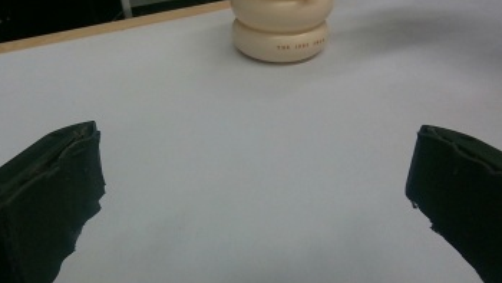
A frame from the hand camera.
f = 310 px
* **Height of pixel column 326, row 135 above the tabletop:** 0.0 in
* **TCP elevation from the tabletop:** 3.0 in
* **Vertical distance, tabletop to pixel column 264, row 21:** 1.8 in
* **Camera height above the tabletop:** 6.1 in
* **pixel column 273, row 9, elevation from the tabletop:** 2.2 in
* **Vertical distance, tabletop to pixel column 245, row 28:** 1.3 in
